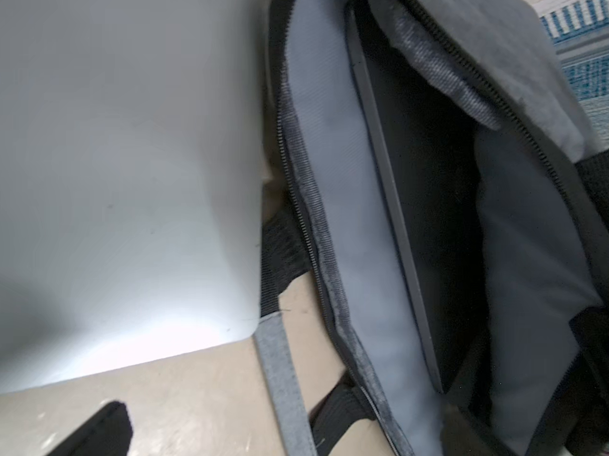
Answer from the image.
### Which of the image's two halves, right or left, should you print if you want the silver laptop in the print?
left

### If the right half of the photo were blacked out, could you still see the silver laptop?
yes

